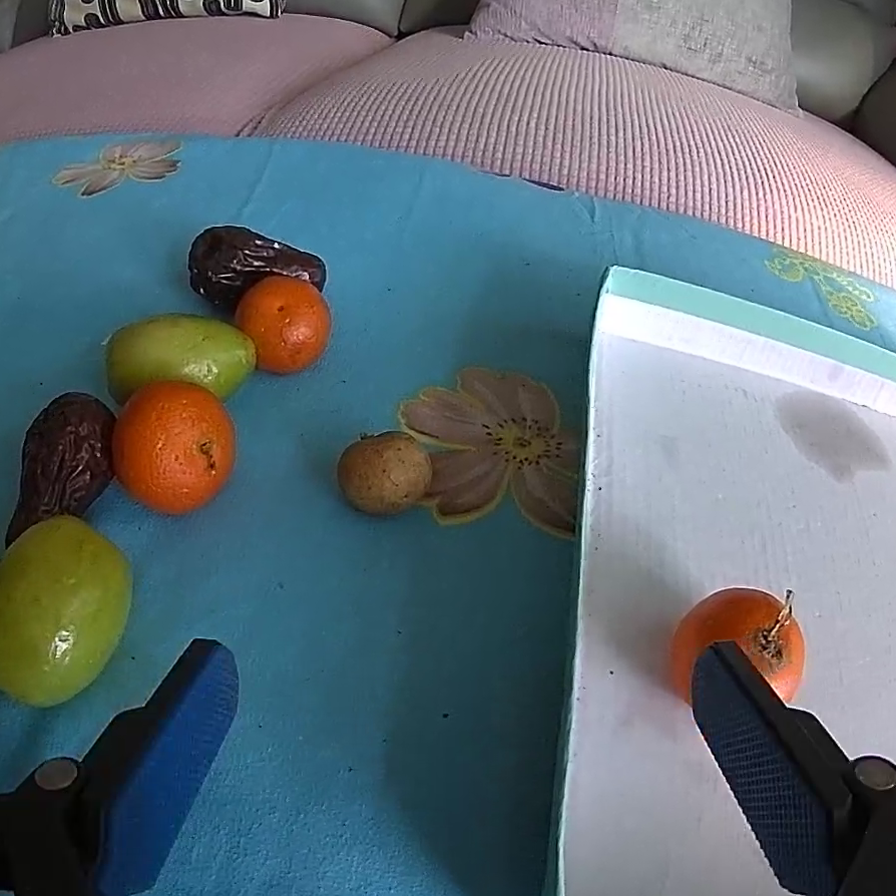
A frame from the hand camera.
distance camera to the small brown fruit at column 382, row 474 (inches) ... 7
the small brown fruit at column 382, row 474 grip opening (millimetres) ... 27
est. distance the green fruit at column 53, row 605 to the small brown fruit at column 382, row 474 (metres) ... 0.10
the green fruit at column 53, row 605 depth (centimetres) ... 12
